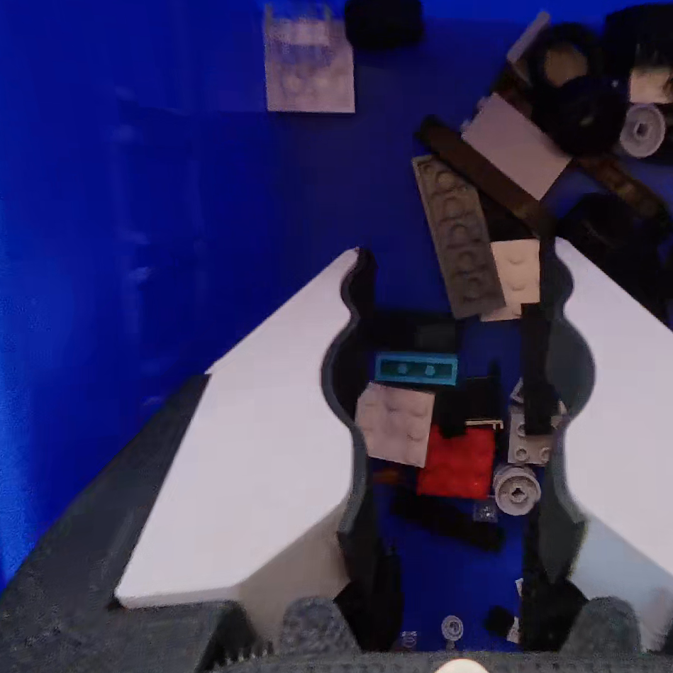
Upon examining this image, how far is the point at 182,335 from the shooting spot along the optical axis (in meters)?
0.12

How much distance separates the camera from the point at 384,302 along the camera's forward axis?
17.5cm

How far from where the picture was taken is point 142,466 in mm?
86

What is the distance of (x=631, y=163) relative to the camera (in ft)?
0.50

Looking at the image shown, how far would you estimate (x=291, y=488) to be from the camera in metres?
0.08

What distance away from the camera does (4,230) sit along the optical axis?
0.273 feet

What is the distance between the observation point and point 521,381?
168mm

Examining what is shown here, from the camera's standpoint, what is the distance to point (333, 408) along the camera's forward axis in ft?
0.29
